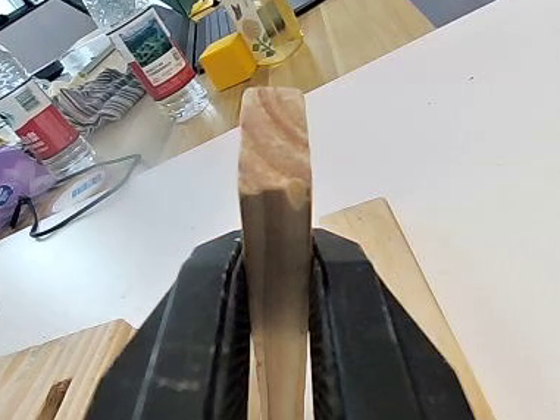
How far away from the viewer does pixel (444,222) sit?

209 millimetres

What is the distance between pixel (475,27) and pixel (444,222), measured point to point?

197 millimetres

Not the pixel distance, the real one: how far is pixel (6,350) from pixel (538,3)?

449 millimetres

